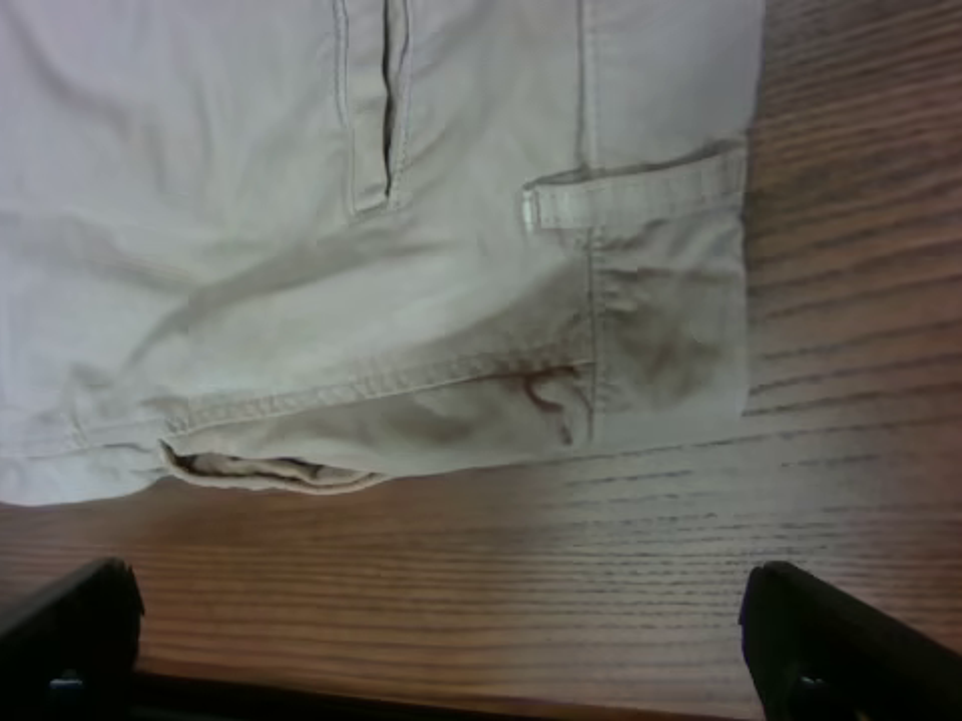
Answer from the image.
Prompt: Distance of the beige fabric at x=299, y=243 from the lens? Give it in cm. Roughly is fine.
Response: 22 cm

Prompt: How much do the fingers need to go left or right to get in line with the beige fabric at x=299, y=243? Give it in cm. Roughly is fine.
Response: 5 cm to the left

